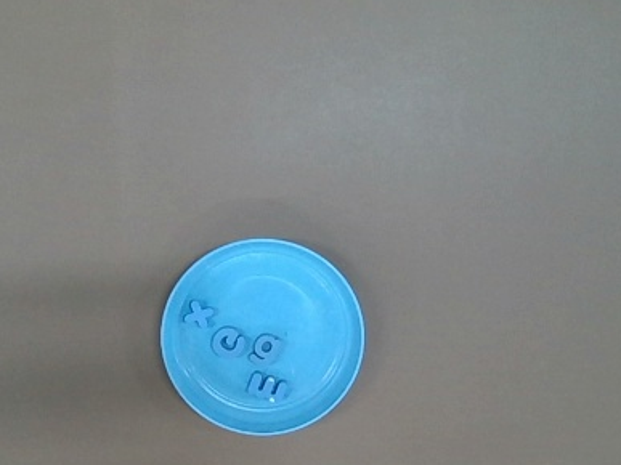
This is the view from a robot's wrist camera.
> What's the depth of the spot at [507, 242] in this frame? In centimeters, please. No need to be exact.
approximately 63 cm
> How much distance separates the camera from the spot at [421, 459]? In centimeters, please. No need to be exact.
approximately 64 cm
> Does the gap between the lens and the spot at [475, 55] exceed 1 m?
no
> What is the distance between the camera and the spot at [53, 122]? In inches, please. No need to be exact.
approximately 23 in
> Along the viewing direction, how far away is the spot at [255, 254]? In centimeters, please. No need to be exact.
approximately 60 cm
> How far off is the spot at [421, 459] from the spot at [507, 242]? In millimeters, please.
approximately 239 mm
